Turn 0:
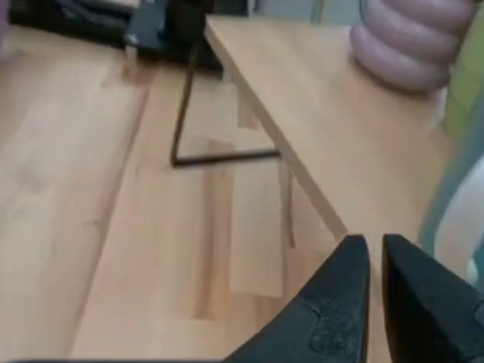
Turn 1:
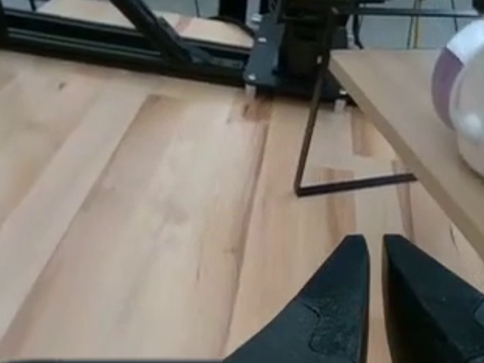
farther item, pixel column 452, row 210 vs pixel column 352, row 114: Pixel column 352, row 114.
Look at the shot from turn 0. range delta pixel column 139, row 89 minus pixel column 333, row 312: 475 millimetres.
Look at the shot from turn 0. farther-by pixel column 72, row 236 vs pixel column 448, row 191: 177 millimetres.
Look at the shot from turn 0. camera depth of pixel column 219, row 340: 352 millimetres.
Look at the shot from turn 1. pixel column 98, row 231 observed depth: 423 millimetres.
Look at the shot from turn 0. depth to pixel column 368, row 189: 269 millimetres.
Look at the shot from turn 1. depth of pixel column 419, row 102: 327 millimetres.
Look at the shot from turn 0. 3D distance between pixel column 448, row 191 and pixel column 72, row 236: 280 millimetres.
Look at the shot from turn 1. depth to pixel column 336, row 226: 442 millimetres.
